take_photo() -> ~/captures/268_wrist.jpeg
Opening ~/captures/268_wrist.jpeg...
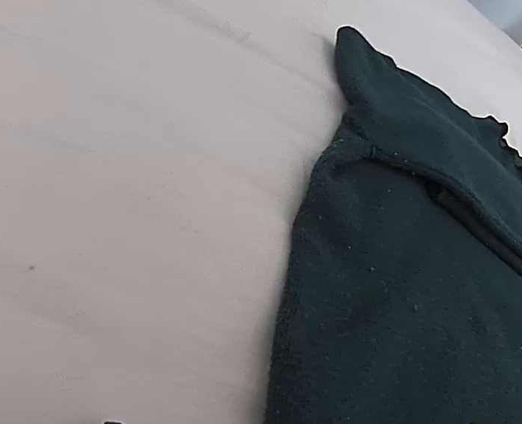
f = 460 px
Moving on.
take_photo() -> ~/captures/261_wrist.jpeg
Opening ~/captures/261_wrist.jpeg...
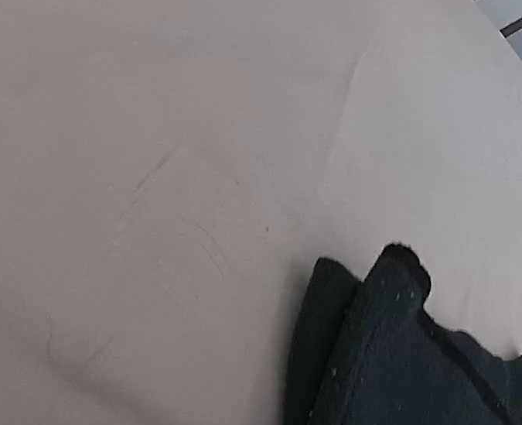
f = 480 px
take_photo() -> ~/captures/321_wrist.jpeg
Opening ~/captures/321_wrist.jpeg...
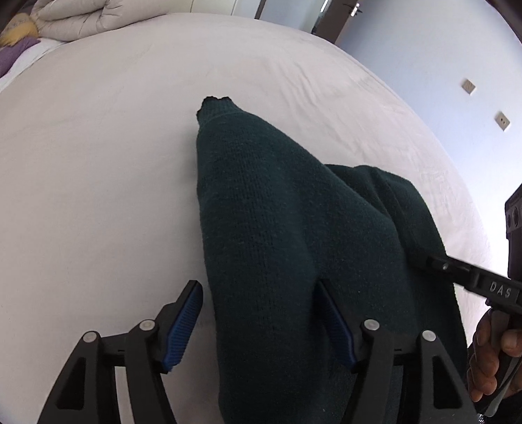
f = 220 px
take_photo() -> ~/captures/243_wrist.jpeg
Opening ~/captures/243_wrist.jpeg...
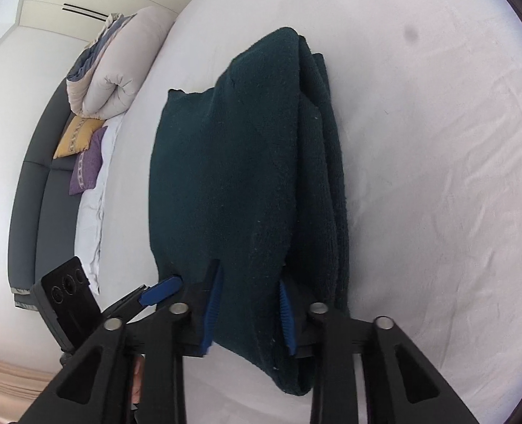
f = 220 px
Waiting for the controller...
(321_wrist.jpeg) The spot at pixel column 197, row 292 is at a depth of 10 centimeters.
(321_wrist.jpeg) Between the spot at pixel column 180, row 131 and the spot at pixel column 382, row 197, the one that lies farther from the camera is the spot at pixel column 180, row 131.
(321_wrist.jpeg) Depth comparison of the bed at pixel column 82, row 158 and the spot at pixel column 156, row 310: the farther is the bed at pixel column 82, row 158.
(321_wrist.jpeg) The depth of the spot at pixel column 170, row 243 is 14 centimeters.
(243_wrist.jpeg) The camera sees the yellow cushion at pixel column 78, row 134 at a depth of 108 centimeters.
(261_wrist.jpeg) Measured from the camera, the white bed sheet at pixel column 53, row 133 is 17 centimeters away.
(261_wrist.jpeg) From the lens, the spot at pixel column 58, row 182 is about 16 centimeters away.
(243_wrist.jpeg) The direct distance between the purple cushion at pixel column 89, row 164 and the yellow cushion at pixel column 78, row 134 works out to 30 centimeters.
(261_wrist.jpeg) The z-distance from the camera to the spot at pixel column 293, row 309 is 20 centimeters.
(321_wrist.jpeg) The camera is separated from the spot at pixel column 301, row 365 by 8 centimeters.
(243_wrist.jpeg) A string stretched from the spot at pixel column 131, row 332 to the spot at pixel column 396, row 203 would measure 15 centimeters.
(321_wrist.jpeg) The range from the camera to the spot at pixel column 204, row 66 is 32 centimeters.
